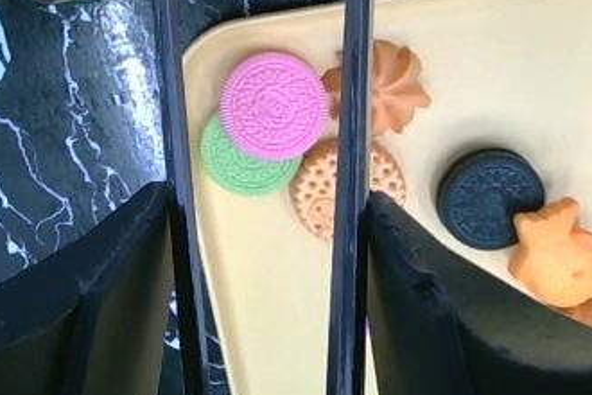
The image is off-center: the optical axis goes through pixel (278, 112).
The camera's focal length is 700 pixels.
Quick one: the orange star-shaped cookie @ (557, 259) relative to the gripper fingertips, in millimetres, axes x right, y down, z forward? (121, 43, 148)
